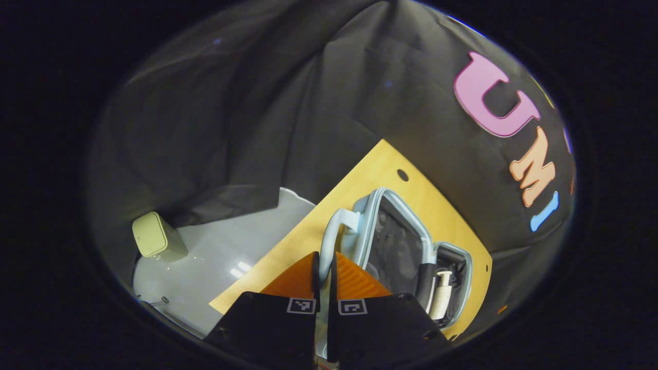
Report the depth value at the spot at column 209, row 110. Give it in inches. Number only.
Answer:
12.4
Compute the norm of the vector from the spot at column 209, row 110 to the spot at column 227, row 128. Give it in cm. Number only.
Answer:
11.9
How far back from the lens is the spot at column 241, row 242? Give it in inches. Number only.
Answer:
30.8
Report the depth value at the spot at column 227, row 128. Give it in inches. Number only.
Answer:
17.0
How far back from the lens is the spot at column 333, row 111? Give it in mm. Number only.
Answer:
615
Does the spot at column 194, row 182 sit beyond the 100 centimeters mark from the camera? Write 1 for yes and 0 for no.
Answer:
0
